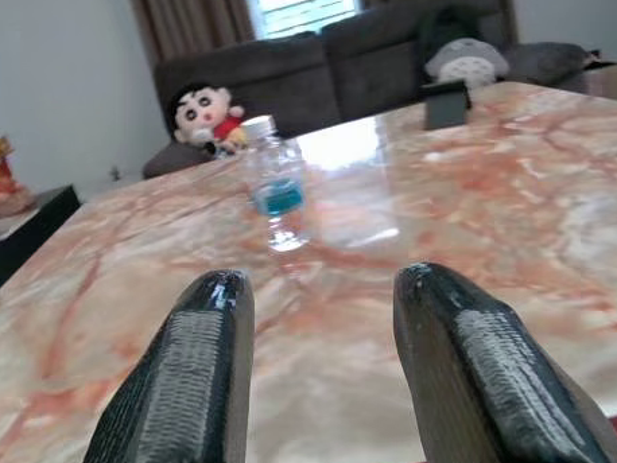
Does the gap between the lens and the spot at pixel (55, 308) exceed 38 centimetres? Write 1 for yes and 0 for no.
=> 1
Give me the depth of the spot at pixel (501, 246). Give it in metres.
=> Looks like 0.484 metres.
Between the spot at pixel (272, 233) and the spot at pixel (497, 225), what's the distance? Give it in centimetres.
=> About 22.3 centimetres.
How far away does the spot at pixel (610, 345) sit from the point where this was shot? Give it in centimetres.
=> Its depth is about 33.8 centimetres.
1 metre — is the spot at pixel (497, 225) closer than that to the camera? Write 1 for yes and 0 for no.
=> 1
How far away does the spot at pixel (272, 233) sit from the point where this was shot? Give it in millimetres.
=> It's about 581 millimetres away.
